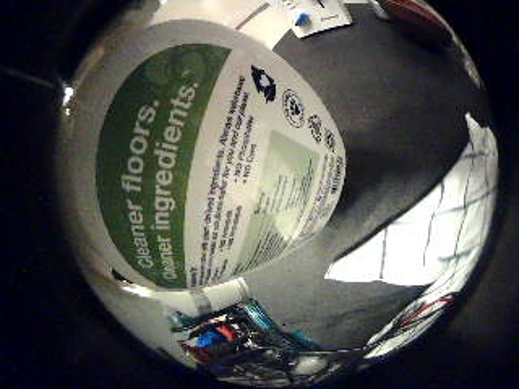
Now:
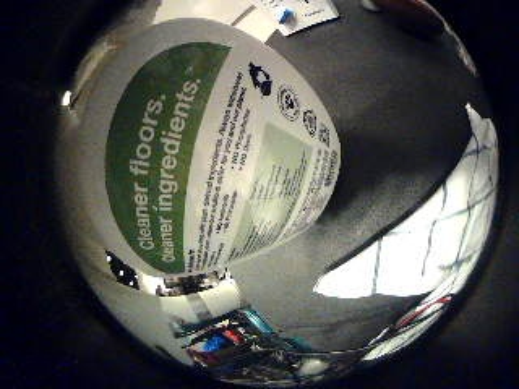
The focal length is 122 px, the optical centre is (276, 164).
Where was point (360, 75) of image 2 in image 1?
[368, 84]
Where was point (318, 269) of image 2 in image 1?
[324, 262]
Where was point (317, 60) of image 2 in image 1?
[327, 66]
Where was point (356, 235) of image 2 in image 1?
[359, 230]
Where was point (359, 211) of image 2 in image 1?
[363, 208]
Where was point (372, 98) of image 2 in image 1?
[378, 107]
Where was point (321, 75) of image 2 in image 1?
[331, 81]
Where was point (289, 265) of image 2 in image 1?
[296, 258]
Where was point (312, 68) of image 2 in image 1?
[322, 74]
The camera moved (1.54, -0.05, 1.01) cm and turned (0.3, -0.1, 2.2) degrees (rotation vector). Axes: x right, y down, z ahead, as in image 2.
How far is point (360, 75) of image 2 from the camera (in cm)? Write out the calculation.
Same point in image 1: (368, 84)
Lens distortion: too large to triangulate
Depth by eye: about 11.1 cm
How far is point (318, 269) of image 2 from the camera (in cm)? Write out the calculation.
Same point in image 1: (324, 262)
Lens distortion: too large to triangulate
Depth by eye: about 10.0 cm
